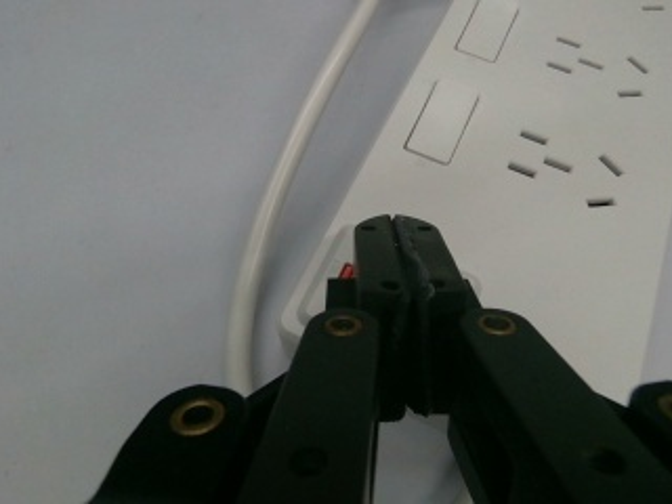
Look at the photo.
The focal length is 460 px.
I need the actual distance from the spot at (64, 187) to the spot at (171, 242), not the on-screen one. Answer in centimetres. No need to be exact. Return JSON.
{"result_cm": 4}

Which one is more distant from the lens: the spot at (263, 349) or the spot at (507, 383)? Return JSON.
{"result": "spot at (263, 349)"}

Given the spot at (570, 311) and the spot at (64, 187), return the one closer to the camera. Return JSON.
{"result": "spot at (570, 311)"}

